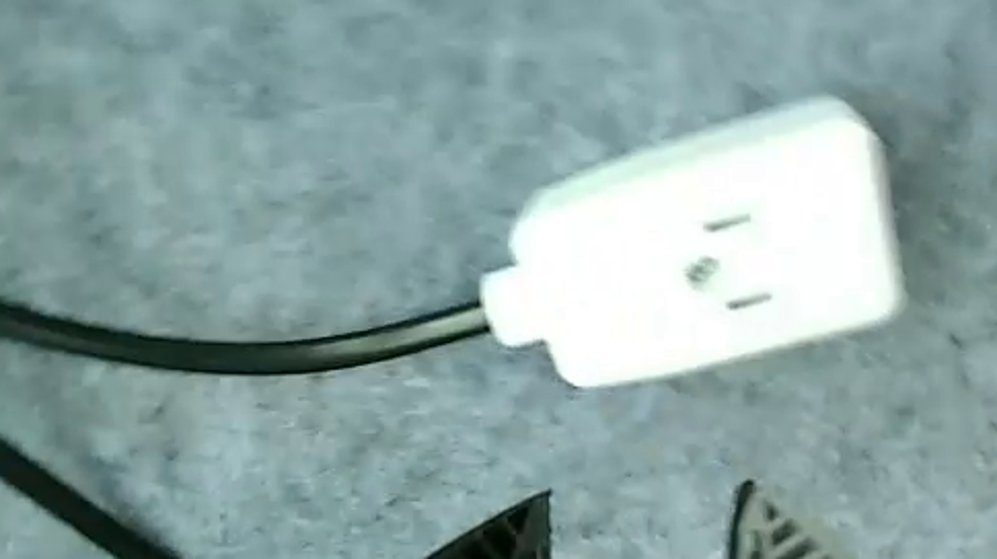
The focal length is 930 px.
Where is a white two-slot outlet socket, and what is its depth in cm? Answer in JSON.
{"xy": [702, 249], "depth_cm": 13.2}
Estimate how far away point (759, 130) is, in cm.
12.8
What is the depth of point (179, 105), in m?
0.13
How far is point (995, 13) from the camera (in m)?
0.13
